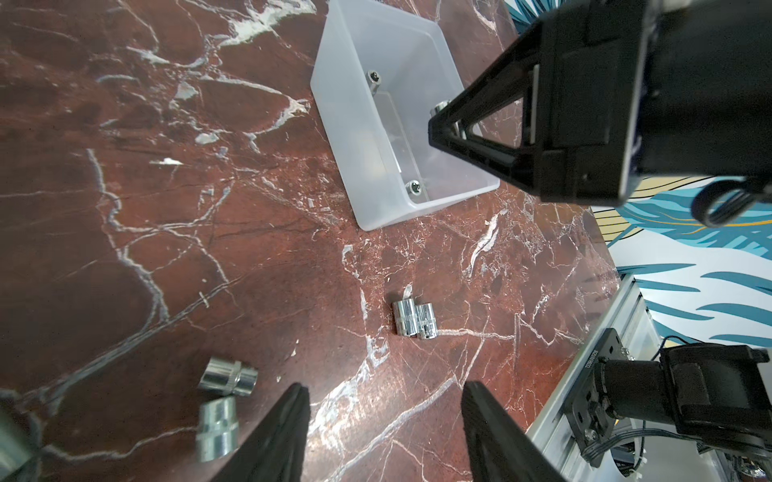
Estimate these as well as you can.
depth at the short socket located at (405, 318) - 20.8 cm
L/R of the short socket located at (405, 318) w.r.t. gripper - Right
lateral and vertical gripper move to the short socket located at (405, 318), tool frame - Right: 1.6 cm / down: 5.7 cm
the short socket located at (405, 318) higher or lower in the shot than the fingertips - Higher
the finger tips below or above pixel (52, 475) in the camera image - Above
